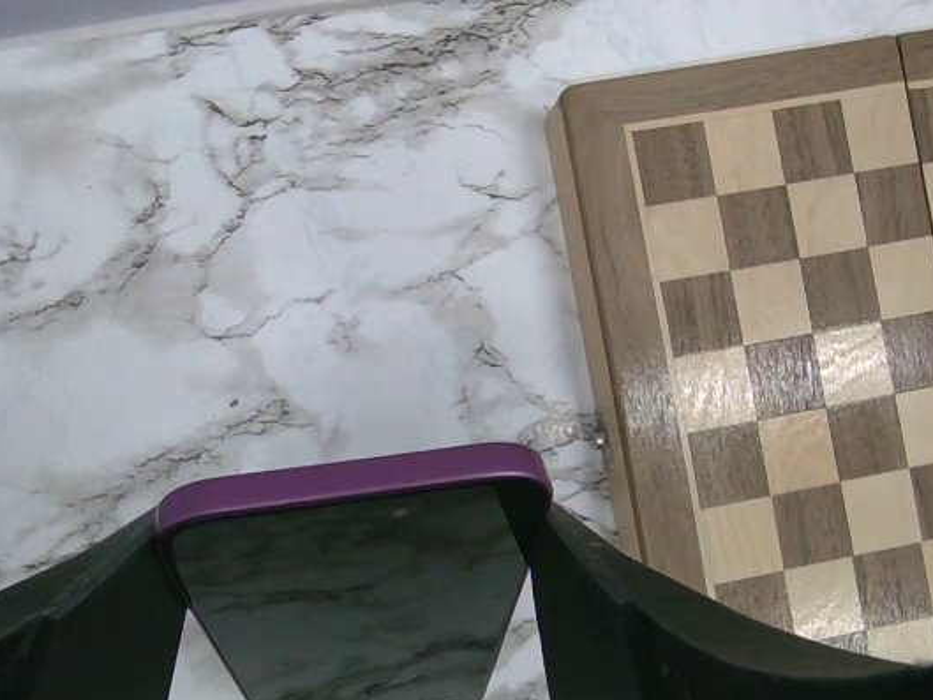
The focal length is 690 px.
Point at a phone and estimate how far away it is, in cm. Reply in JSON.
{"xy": [350, 586], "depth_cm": 14.1}
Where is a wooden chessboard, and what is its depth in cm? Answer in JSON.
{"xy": [753, 203], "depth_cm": 27.7}
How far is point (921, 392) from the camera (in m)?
0.281
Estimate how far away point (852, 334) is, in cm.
27.9
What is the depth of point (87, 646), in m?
0.094
